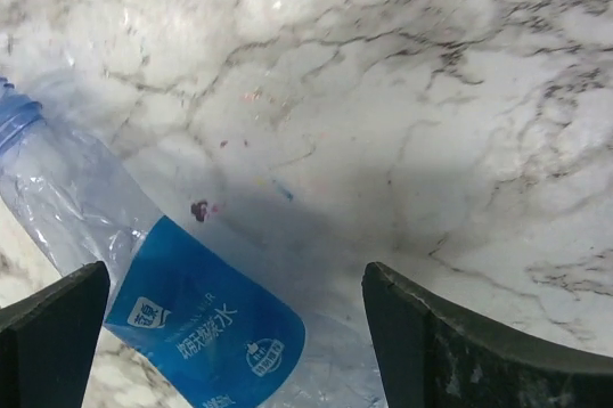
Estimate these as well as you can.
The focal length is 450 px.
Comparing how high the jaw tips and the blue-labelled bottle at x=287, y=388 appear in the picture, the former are higher.
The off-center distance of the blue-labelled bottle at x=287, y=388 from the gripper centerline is 18 millimetres right.
